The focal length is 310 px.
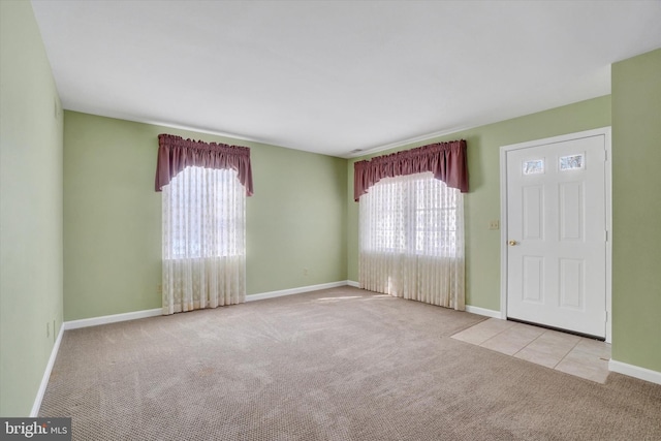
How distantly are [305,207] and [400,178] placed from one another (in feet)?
5.89

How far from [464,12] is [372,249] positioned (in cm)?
423

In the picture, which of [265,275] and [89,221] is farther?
[265,275]

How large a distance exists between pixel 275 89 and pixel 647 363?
3.99 meters

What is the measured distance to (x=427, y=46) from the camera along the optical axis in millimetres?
2344

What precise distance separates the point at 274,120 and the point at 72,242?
2.83 metres

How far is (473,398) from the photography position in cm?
222

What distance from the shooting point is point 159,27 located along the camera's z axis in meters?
2.12

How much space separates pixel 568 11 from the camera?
6.46 ft

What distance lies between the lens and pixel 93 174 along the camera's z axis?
3.78 meters

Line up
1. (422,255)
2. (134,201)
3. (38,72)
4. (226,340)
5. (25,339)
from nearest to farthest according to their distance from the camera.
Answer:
(25,339), (38,72), (226,340), (134,201), (422,255)

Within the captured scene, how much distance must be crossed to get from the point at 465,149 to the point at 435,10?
2.77 m

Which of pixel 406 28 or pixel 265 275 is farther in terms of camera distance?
pixel 265 275

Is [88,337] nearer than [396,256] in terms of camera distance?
Yes

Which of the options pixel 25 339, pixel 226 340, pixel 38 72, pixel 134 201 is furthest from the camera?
pixel 134 201

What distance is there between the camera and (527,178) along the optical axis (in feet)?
12.6

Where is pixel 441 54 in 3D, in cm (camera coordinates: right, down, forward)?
(89, -133, 245)

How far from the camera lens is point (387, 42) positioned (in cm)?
229

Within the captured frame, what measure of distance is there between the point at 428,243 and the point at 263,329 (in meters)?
2.78

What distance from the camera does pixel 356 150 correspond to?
224 inches

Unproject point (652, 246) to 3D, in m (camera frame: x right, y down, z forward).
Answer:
(2.54, 0.20, 2.42)

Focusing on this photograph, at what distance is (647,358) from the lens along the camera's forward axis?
8.03ft

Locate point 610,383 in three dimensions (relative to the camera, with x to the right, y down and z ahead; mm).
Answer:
(2195, 1278, 2406)
